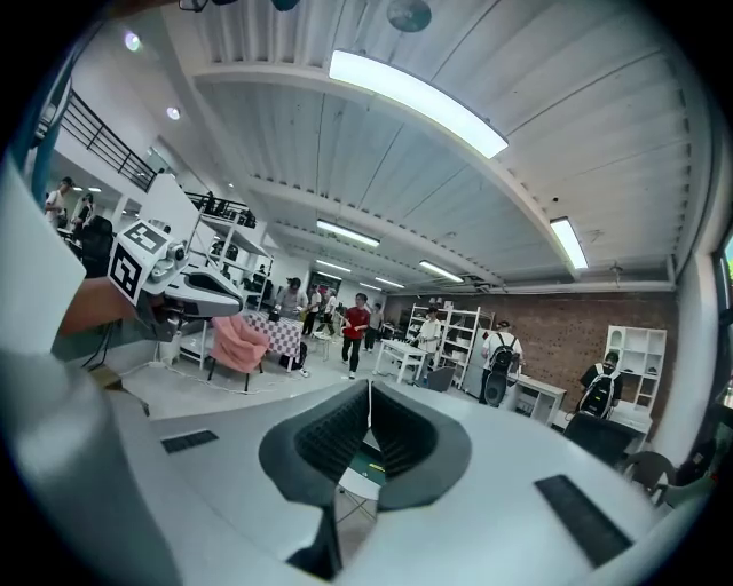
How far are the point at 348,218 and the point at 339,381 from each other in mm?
3044

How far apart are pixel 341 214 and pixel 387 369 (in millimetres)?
3857

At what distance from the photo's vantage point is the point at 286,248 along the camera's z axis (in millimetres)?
5828

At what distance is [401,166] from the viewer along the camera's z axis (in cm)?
182.2

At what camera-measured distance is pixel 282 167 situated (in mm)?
2216

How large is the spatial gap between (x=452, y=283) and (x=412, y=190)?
3.835 metres

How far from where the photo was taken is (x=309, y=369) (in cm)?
316.6

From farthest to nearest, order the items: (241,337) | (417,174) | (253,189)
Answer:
(253,189) → (241,337) → (417,174)

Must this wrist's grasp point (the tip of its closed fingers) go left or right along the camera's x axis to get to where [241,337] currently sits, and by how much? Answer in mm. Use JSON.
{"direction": "left", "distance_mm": 1919}

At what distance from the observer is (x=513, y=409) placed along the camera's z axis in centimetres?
273.2

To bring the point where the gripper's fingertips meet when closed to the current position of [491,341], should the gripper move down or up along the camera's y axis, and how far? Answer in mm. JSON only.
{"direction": "down", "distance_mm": 695}

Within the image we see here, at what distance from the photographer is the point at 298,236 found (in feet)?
16.170

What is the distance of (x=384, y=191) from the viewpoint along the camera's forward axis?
7.827ft

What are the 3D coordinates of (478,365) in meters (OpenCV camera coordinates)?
(2.576, 1.678, 3.585)

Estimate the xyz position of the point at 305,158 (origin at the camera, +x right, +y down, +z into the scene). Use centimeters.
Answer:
(-90.5, -191.8, 197.6)

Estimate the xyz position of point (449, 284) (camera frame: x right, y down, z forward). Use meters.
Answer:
(2.584, -0.355, 5.347)

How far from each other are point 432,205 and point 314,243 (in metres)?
4.098

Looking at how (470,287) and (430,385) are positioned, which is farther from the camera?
(470,287)

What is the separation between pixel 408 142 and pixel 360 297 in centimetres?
299.0

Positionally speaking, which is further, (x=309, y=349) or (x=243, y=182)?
(x=309, y=349)

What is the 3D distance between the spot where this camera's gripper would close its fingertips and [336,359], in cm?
441.7

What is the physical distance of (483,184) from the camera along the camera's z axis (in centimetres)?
164.9

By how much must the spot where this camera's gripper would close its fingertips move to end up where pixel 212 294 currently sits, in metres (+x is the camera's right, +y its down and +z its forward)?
(-0.195, -0.054, 0.071)

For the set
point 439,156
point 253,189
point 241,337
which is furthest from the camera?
point 253,189

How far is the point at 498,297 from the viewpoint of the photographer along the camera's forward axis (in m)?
4.159

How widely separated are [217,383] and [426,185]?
12.299 ft

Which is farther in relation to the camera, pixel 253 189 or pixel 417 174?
pixel 253 189
